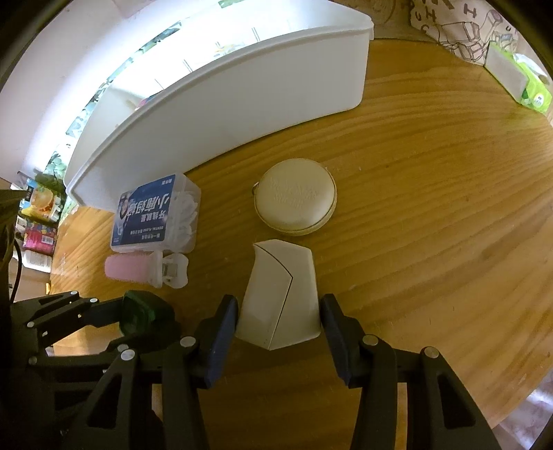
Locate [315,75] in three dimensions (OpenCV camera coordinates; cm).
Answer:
(2.4, -11.3, 10.8)

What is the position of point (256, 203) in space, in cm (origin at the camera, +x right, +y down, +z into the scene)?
(-1.5, -2.7, 13.7)

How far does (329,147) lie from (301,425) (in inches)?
8.10

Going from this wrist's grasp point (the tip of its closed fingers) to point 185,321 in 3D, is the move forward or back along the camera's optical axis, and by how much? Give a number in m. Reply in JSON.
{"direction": "forward", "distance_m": 0.019}

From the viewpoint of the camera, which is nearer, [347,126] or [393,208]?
[393,208]

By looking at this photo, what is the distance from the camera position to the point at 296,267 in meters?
0.110

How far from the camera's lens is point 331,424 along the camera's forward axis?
0.341 feet

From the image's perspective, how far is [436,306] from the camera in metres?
0.105

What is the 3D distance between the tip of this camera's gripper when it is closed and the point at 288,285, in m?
0.027

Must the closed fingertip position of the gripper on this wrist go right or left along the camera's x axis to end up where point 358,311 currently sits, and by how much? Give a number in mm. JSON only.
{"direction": "right", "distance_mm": 47}

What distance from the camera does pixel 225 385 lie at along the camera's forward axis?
12.9cm

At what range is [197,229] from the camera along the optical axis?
0.163 m

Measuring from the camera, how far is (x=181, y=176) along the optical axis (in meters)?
0.144

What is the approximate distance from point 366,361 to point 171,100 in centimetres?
17.0

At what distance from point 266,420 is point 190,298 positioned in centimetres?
11.0

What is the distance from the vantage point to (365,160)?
13.9 cm

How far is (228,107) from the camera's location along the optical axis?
121mm

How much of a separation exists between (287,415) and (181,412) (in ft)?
0.349

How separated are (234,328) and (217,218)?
0.088 metres

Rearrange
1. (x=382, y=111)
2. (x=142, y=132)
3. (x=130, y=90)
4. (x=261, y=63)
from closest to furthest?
(x=261, y=63), (x=142, y=132), (x=382, y=111), (x=130, y=90)

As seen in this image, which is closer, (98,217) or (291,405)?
(291,405)

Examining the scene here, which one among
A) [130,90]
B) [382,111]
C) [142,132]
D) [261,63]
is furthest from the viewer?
[130,90]

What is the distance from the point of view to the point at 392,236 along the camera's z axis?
12.3 centimetres

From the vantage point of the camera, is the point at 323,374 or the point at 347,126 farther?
the point at 347,126

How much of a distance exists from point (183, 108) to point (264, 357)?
6.82 inches

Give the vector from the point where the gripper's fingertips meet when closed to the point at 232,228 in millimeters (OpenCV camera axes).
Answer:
(-36, -48, 25)

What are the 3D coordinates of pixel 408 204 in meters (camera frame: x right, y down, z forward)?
(0.087, -0.027, 0.124)
